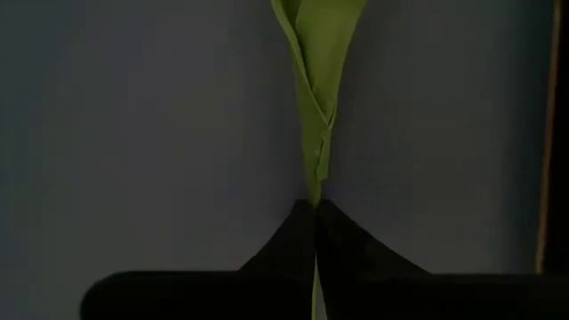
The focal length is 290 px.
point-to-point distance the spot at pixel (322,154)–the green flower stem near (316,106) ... 16 mm
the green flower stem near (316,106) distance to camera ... 91 mm
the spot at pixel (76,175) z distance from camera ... 102 mm
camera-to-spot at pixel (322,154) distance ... 95 mm
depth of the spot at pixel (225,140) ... 94 mm
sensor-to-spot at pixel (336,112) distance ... 99 mm
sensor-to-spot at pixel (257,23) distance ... 87 mm
